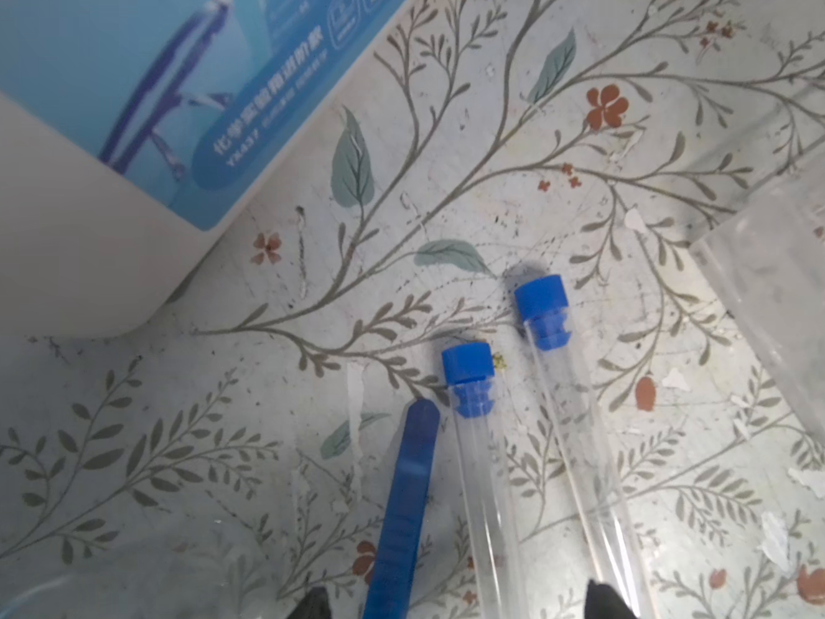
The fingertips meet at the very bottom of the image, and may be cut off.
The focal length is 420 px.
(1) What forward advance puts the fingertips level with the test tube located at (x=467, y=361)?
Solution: 53 mm
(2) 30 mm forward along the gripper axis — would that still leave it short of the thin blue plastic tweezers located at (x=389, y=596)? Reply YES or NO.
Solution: NO
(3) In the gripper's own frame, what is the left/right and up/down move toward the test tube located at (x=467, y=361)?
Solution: right: 4 mm; up: 33 mm
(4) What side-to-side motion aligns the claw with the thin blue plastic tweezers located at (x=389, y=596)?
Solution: left: 18 mm
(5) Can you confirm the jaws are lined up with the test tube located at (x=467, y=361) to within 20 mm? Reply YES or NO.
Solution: NO
